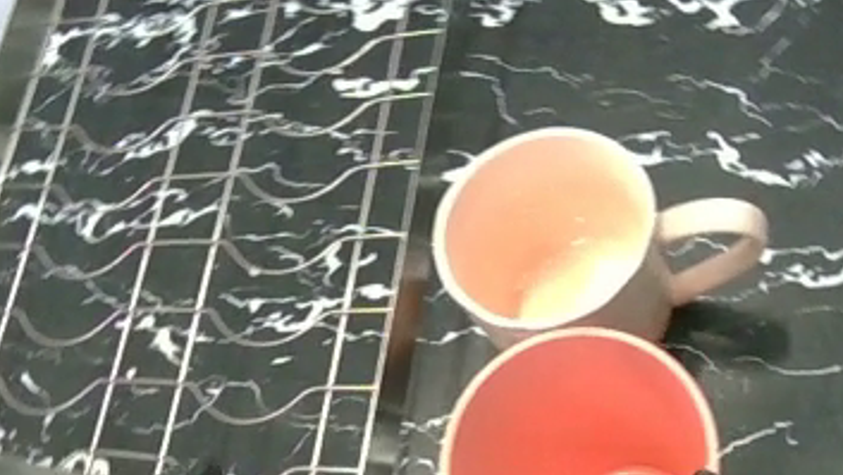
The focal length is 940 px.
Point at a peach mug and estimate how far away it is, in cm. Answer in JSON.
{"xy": [552, 232], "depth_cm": 42.1}
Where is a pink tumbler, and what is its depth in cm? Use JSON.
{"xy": [579, 440], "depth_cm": 36.8}
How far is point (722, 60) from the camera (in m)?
0.47
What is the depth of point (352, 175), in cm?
51.8
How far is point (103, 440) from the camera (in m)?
0.51
